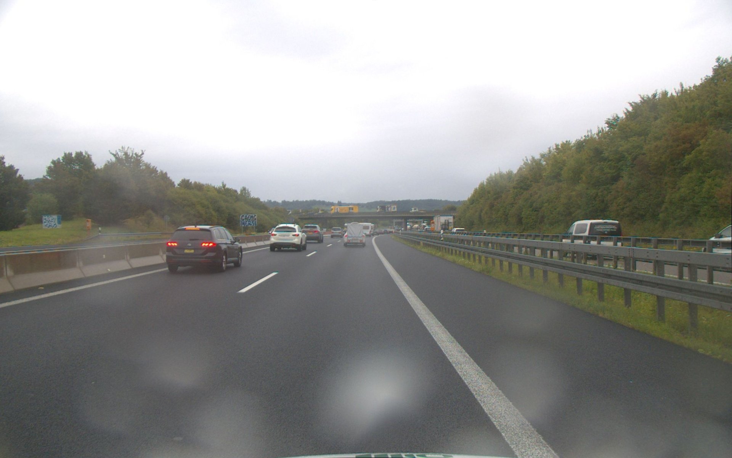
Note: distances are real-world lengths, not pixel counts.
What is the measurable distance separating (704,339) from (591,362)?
7.89 ft

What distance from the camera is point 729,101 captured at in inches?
1723

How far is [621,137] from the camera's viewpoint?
185 ft

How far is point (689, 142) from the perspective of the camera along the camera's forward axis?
4378 centimetres

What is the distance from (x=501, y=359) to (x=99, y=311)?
728cm

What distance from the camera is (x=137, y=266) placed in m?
20.9

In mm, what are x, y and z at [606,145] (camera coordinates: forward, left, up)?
(63025, -24021, 7778)

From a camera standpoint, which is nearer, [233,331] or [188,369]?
[188,369]

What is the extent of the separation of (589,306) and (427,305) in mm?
3158

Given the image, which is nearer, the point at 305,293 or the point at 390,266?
the point at 305,293

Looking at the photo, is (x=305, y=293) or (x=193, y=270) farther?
(x=193, y=270)

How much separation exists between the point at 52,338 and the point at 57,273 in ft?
26.7

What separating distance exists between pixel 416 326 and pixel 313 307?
8.57 feet

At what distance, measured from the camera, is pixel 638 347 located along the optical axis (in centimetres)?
811

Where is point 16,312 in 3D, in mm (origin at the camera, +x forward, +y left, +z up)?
(10845, 6267, -1453)

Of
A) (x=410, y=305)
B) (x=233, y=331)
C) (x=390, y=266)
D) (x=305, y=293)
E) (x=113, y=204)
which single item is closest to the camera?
(x=233, y=331)

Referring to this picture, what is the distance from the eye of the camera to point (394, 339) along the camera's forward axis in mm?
8517

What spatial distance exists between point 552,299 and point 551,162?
230 feet

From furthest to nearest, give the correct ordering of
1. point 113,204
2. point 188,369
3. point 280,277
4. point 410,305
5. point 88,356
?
1. point 113,204
2. point 280,277
3. point 410,305
4. point 88,356
5. point 188,369

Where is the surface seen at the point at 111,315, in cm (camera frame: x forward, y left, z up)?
(1051, 444, -147)

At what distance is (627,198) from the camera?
50.2m

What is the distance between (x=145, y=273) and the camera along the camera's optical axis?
1933cm

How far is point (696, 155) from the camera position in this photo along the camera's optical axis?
39.5 metres
